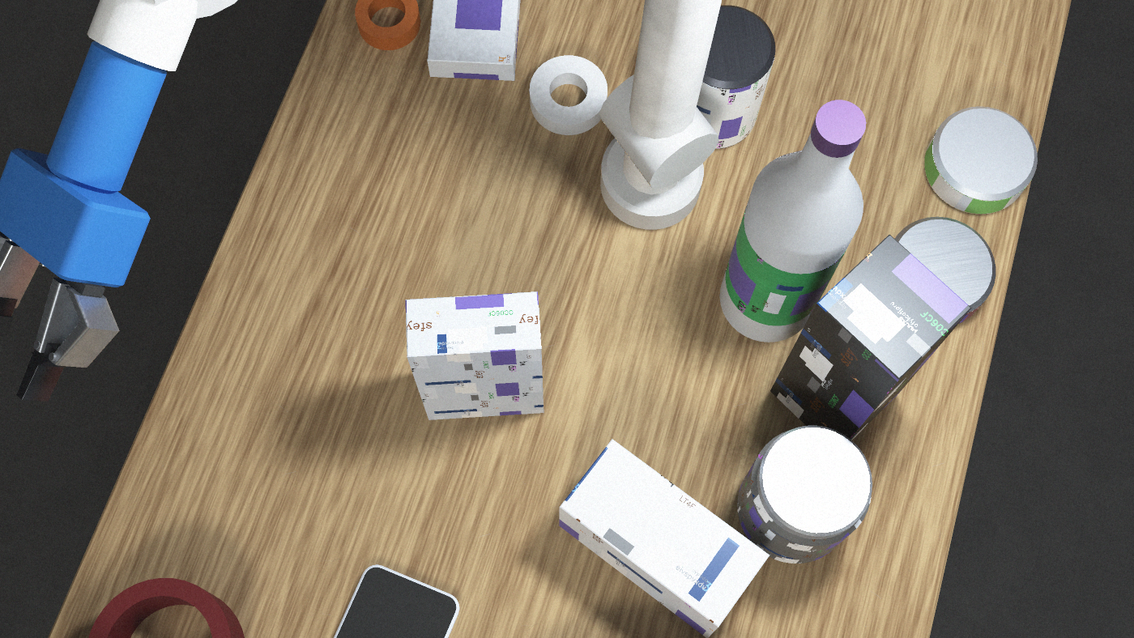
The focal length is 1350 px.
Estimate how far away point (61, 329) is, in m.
0.736
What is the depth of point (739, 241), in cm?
96.9
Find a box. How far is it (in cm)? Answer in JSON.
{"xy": [867, 340], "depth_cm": 85.9}
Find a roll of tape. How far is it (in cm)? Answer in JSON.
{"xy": [389, 34], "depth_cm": 114.2}
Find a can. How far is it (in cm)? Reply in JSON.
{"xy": [980, 160], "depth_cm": 108.8}
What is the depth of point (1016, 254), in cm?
184.5
